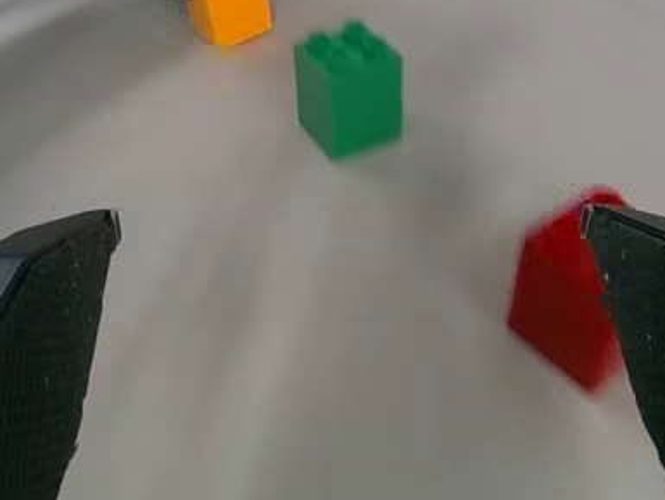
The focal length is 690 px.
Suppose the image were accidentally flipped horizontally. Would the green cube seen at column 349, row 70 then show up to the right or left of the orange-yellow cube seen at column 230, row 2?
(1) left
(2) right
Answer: (1)
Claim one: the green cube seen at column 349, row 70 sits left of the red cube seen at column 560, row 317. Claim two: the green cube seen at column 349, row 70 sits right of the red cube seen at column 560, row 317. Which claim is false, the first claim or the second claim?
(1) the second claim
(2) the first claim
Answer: (1)
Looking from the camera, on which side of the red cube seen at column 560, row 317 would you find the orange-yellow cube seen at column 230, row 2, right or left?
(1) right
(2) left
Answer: (2)
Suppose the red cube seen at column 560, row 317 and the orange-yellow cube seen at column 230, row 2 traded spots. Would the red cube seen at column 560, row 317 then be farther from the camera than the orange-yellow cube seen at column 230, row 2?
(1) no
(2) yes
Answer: (2)
